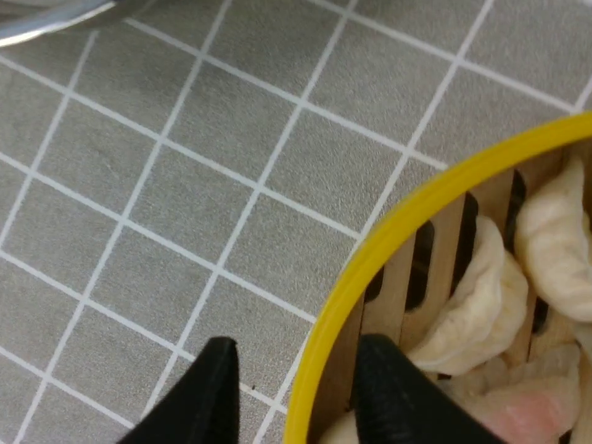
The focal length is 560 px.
From the camera, how far is the spot at pixel [295, 232], in cm?
22.3 centimetres.
From the camera, how far is the spot at pixel [351, 21], in cm?
21.8 centimetres.
From the camera, how far is the spot at pixel [131, 121], in cm?
23.0 centimetres.
From the camera, how far is the spot at pixel [57, 325], in cm?
24.2 centimetres.
From the camera, how far is the spot at pixel [266, 217], in cm?
22.4 centimetres.
From the camera, how far is the spot at pixel [460, 351], in cm?
18.3 centimetres.
Need depth of the spot at pixel [258, 236] from the camera. Measure in cm.
22.6 centimetres.
